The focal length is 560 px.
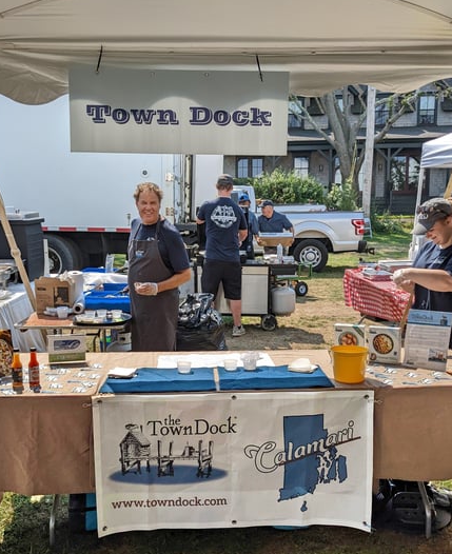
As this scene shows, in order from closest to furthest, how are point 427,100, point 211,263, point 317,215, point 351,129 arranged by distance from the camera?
point 211,263, point 317,215, point 351,129, point 427,100

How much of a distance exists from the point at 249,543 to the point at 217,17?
9.13 feet

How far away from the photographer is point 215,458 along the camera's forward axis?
2.65 metres

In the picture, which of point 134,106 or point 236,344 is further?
point 236,344

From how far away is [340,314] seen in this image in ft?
26.9

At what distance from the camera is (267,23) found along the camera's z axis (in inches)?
123

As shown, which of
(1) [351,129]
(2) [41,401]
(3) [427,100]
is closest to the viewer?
(2) [41,401]

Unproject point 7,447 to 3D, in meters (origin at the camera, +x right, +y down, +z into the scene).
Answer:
(-0.99, 0.77, 2.56)

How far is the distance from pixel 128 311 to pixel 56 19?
225 cm

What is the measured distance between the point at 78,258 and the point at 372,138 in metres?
13.4

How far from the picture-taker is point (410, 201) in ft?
84.0

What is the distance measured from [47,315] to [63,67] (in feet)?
5.76

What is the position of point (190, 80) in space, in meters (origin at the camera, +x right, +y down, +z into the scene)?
(-0.23, -1.25, 3.55)

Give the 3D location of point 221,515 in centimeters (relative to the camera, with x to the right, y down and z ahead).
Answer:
(-2, 112, 268)

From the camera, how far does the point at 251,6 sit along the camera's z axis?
9.41ft

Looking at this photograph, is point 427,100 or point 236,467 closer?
point 236,467

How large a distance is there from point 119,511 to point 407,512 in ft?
4.89

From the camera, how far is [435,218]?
10.1ft

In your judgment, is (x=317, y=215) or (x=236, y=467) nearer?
(x=236, y=467)

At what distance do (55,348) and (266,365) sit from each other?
111 centimetres

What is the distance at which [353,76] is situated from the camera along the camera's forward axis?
3.91 meters

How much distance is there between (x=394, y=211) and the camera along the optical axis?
83.4 ft

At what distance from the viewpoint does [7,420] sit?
2.55m
